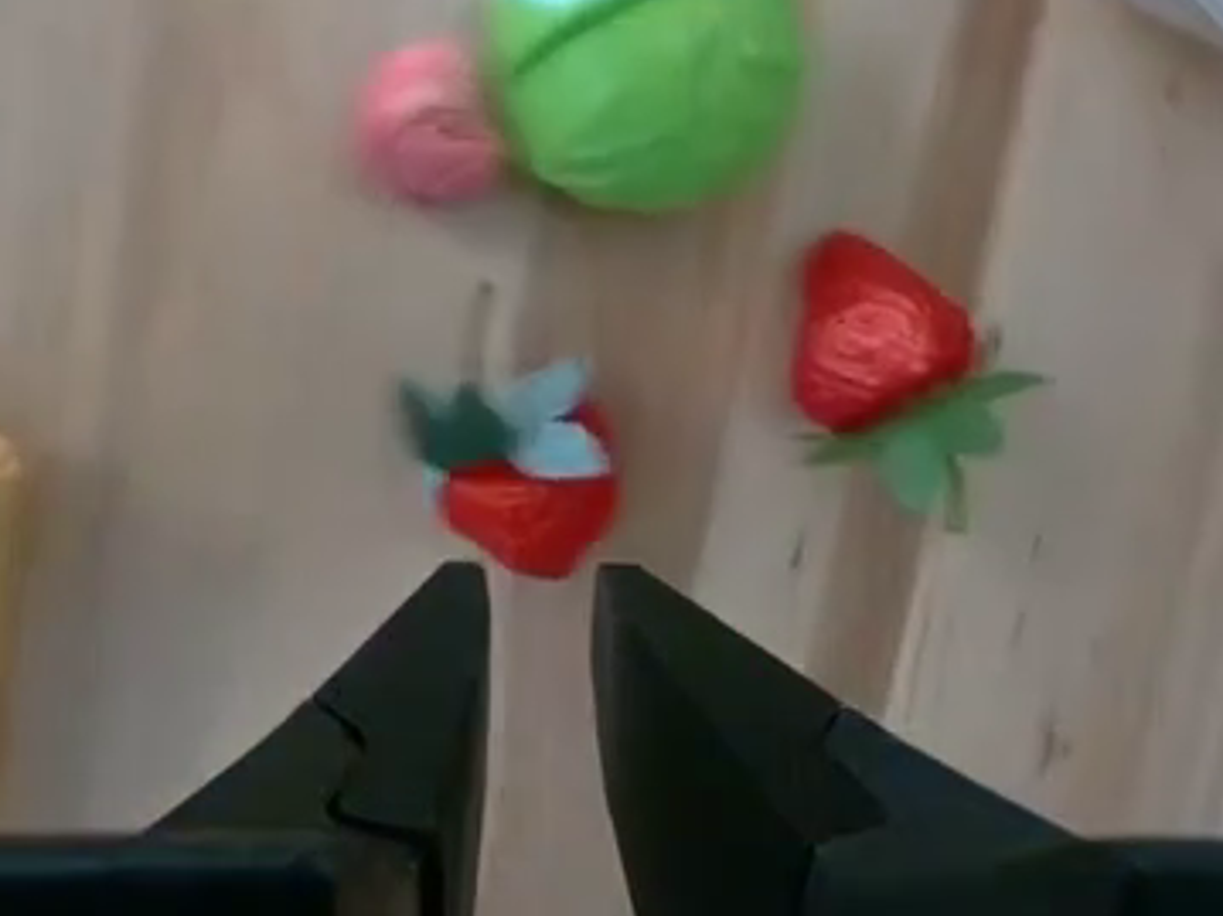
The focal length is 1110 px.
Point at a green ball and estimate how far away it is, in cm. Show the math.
Location: (642, 5)
Edges: (485, 65), (797, 12)
Size in pixels = √((797 − 485)² + (65 − 12)²) = 316 px
True size ≈ 4.6 cm
Distance from the camera = focal length × true size / size in pixels = 1110 × 4.6 / 316 = 16.2 cm
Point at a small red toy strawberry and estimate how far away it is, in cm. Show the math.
Location: (901, 383)
Edges: (799, 327), (1002, 438)
Size in pixels = √((1002 − 799)² + (438 − 327)²) = 231 px
True size ≈ 3.7 cm
Distance from the camera = focal length × true size / size in pixels = 1110 × 3.7 / 231 = 17.8 cm
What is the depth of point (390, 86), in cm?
16.8
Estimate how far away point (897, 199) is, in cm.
20.2
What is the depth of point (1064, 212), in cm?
20.6
